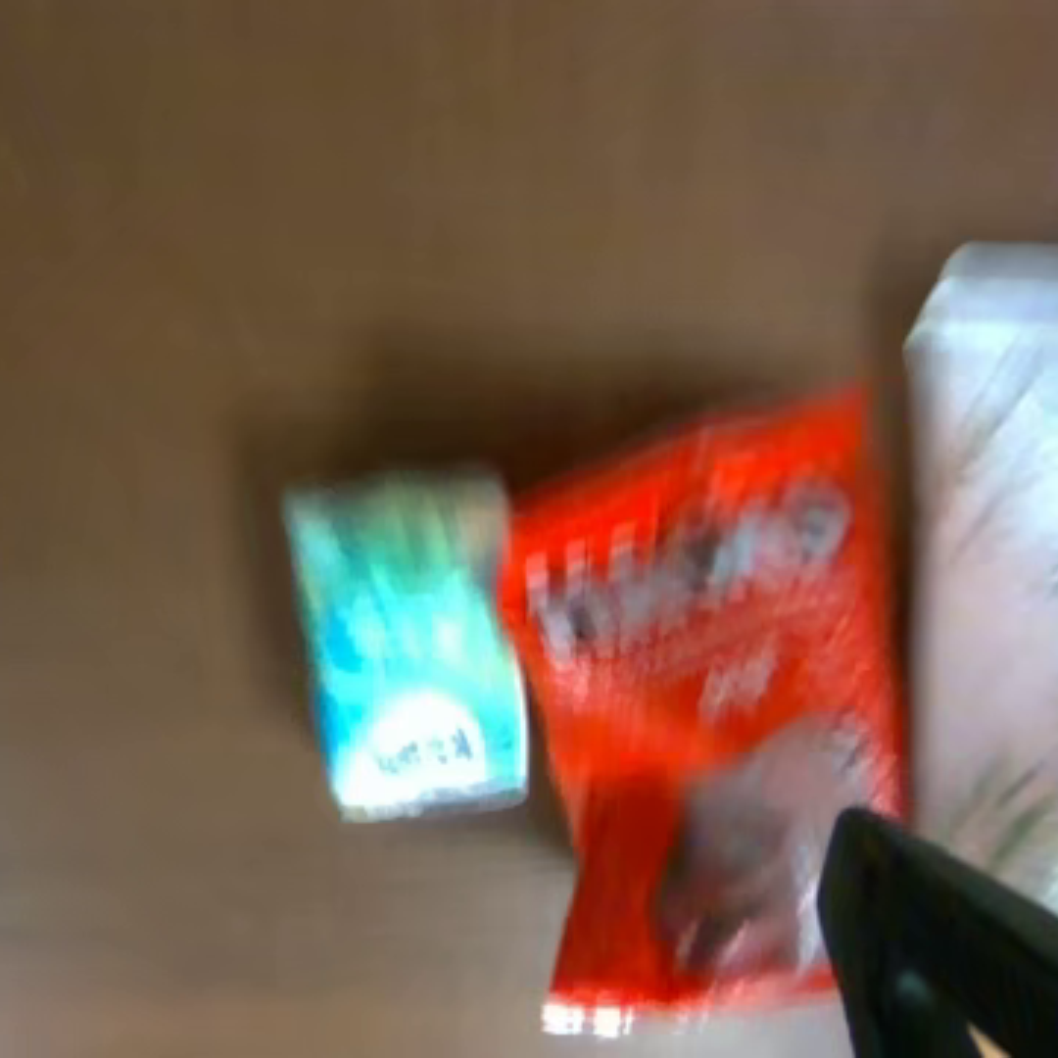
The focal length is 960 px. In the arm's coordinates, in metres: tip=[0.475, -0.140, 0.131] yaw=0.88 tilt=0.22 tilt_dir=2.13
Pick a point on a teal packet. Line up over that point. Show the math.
Teal packet: pixel (395, 539)
Where the gripper would land: (346, 551)
Error right in the picture ≈ 0.012 m
Error up in the picture ≈ 0.003 m
Picture right, in the arm's axes = (cos(yaw), sin(yaw)) = (cos(0.88), sin(0.88)) = (0.637, 0.771)
Picture up, in the arm's axes = (-sin(yaw), cos(yaw)) = (-0.771, 0.637)
Move = error right · picture right + error up · picture up = 0.012 · (0.637, 0.771) + 0.003 · (-0.771, 0.637) = (0.005, 0.011) m
New position = tip + move = (0.475, -0.140) + (0.005, 0.011) = (0.480, -0.129) m
Length of the move = √(0.005² + 0.011²) = 0.012 m
Lined up before moving (within 0.02 m)? 0.012 < 0.02, so yes
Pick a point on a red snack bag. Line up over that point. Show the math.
Red snack bag: pixel (695, 583)
Where the gripper would land: (346, 551)
Error right in the picture ≈ 0.080 m
Error up in the picture ≈ -0.008 m
Picture right, in the arm's axes = (cos(yaw), sin(yaw)) = (cos(0.88), sin(0.88)) = (0.637, 0.771)
Picture up, in the arm's axes = (-sin(yaw), cos(yaw)) = (-0.771, 0.637)
Move = error right · picture right + error up · picture up = 0.080 · (0.637, 0.771) + (-0.008) · (-0.771, 0.637) = (0.057, 0.057) m
New position = tip + move = (0.475, -0.140) + (0.057, 0.057) = (0.532, -0.083) m
Length of the move = √(0.057² + 0.057²) = 0.081 m
Lined up before moving (within 0.02 m)? 0.081 ≥ 0.02, so no
